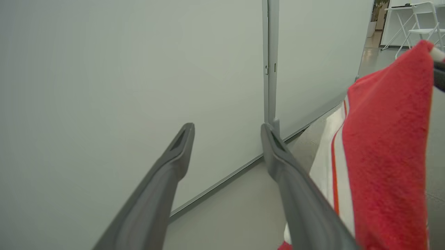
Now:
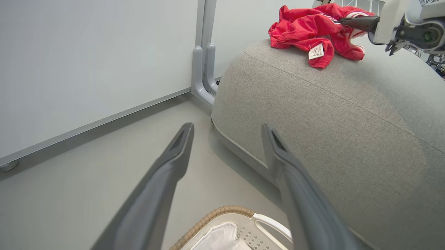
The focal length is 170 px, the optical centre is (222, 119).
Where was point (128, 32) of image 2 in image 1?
[223, 130]
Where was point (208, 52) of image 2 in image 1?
[273, 124]
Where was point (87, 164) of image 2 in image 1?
[199, 220]
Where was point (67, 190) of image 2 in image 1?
[191, 239]
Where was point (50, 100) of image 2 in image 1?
[183, 179]
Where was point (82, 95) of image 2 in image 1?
[198, 173]
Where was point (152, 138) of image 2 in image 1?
[239, 197]
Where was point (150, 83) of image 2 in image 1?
[235, 156]
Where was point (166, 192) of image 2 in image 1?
on the gripper
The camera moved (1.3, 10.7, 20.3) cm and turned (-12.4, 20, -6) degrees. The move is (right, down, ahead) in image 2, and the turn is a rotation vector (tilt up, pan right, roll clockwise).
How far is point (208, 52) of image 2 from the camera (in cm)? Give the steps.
In image 1: (273, 124)
Lens distortion: small
Corrected for the turn = (273, 124) rotated by (12.4, -20, 6) degrees = (214, 89)
Disparity in y = 89 - 52 = 37 px
Pixels from centre = 89 - 119 = -30 px
Depth = (focal length × move down - pixels from centre × move ahead) / disparity = (170 × 10.7 - (-30) × 20.3) / 37 = (1819 - (-609)) / 37 = 2428 / 37 = 65.6 cm
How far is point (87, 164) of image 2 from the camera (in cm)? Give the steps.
In image 1: (199, 220)
Lens distortion: too large to triangulate
Depth ≈ 45.0 cm
